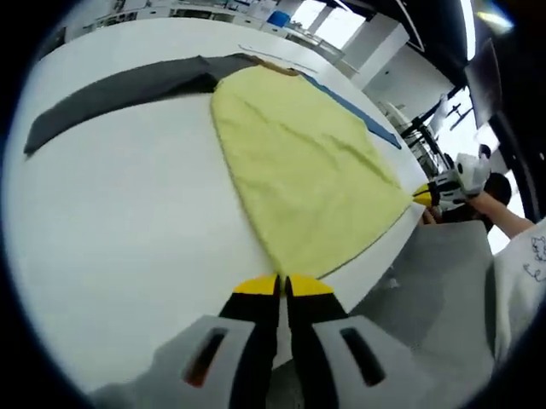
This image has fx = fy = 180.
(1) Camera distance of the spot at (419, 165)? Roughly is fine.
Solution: 62 cm
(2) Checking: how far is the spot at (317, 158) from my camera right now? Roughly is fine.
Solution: 22 cm
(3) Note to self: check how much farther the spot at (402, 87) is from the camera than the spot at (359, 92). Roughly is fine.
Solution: 245 cm
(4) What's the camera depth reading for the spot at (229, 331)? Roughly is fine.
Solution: 5 cm
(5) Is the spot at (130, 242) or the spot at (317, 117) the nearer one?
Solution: the spot at (130, 242)
